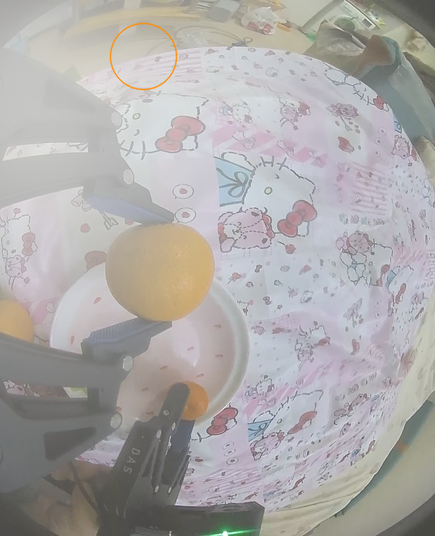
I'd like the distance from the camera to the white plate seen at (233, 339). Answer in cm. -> 20.3 cm
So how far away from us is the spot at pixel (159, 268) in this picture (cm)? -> 9.0 cm
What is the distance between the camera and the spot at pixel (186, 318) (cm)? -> 20.1 cm
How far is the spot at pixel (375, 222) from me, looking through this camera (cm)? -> 27.5 cm
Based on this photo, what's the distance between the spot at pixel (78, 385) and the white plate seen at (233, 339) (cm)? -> 17.0 cm
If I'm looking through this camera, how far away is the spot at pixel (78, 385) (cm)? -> 4.6 cm
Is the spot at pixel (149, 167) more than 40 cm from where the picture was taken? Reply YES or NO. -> NO
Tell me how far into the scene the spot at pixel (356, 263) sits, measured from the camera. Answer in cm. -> 26.0 cm
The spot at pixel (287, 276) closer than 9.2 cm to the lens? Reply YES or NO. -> NO
